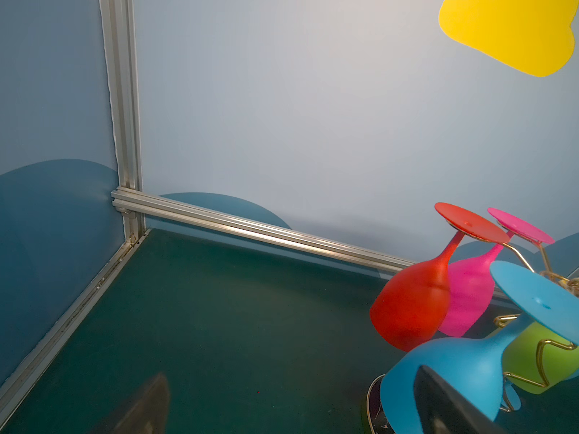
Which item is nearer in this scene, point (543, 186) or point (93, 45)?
point (93, 45)

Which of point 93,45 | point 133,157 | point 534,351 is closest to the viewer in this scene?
point 534,351

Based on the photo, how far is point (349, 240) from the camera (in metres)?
0.614

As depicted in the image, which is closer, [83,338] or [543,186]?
[83,338]

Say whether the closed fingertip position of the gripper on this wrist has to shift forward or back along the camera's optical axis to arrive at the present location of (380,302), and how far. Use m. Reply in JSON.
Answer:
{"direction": "forward", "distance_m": 0.238}

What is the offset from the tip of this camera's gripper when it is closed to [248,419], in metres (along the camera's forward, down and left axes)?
(0.222, 0.198, 0.055)

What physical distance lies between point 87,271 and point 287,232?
37.4 cm

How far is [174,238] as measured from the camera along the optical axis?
0.546m

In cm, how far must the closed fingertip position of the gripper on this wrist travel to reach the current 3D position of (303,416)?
32.3

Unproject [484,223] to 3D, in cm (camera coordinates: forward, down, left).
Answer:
(26.7, 0.8, -21.3)

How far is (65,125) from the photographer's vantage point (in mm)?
359

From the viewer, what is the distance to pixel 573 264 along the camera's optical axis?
2.191ft

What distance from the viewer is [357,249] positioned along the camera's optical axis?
0.588 meters

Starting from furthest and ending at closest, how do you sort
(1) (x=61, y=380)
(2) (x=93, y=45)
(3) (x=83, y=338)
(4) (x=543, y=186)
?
(4) (x=543, y=186) > (2) (x=93, y=45) > (3) (x=83, y=338) > (1) (x=61, y=380)

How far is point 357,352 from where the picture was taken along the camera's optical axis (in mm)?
444

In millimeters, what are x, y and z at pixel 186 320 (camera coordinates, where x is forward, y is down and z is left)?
(403, 165, 175)

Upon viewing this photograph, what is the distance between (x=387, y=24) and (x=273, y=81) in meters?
0.196

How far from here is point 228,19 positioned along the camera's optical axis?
0.409 meters

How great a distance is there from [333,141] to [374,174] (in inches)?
4.52

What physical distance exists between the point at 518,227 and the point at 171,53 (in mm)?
556

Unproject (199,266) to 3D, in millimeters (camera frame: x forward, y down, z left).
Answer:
(505, 99, 189)

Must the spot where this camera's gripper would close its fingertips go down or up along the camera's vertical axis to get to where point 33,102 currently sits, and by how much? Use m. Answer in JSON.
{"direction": "up", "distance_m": 0.188}

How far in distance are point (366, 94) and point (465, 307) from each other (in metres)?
0.361

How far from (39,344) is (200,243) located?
0.960ft

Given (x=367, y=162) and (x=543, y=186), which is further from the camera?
(x=543, y=186)

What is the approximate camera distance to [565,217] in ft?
1.945

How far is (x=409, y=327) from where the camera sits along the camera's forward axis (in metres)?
0.291
